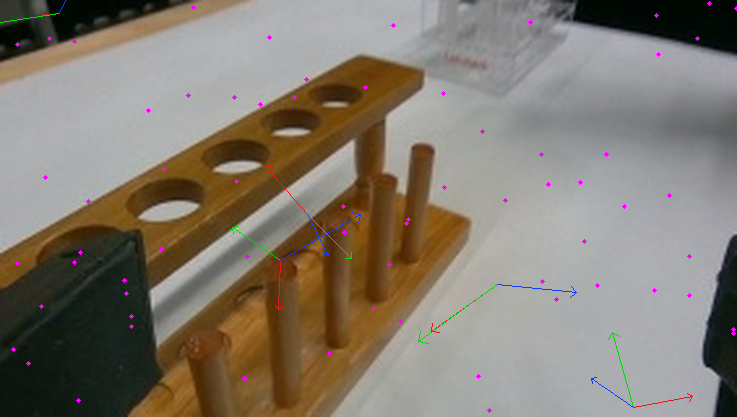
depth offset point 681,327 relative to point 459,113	-169 mm
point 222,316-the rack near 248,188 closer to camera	The rack near 248,188
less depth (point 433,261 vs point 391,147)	Point 433,261
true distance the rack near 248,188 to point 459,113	269 mm
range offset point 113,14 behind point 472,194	2048 mm
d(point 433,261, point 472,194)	85 mm
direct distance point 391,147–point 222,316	186 mm
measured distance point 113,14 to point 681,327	2588 mm
